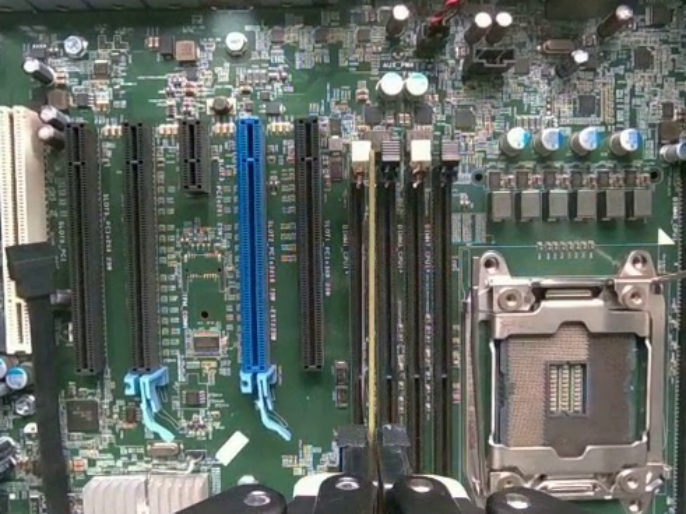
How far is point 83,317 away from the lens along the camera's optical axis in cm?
19.7

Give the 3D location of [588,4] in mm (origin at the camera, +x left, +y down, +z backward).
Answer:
(-86, -88, -195)

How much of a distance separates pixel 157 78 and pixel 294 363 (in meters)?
0.12

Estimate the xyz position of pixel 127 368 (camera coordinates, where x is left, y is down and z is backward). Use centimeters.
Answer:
(8.1, 4.2, -20.3)

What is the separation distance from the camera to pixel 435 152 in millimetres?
202

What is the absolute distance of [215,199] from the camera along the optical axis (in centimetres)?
20.3

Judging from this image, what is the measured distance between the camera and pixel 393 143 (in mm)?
187

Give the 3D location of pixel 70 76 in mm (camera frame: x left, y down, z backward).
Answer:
(100, -66, -201)

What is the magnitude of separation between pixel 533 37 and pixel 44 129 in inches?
7.06

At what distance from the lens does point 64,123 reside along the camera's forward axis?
0.639ft

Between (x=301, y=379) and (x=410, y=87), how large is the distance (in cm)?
11.3

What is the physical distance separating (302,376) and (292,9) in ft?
0.45

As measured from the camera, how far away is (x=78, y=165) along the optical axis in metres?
0.19

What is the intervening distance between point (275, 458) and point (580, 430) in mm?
115

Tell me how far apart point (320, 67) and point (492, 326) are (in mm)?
114

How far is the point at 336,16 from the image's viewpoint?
0.669 feet

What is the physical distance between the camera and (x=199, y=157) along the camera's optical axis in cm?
19.6

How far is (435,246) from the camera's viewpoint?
20.3 cm
